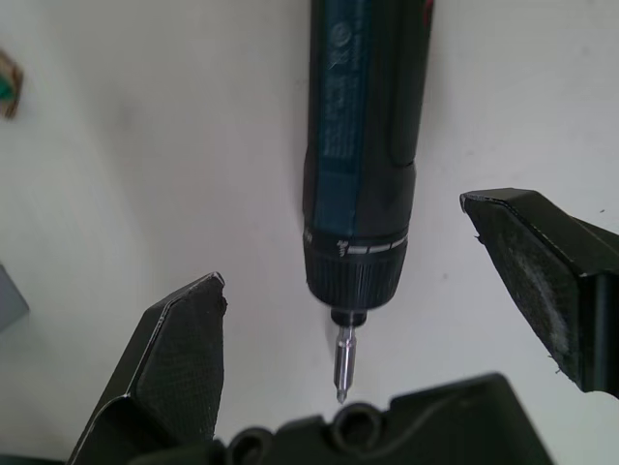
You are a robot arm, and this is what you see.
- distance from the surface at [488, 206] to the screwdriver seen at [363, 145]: 4 cm
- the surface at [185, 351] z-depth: 8 cm
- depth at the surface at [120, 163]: 17 cm
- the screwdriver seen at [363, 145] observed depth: 12 cm
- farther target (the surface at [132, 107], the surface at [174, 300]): The surface at [132, 107]
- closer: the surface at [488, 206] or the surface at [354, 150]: The surface at [488, 206]
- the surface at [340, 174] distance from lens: 12 cm
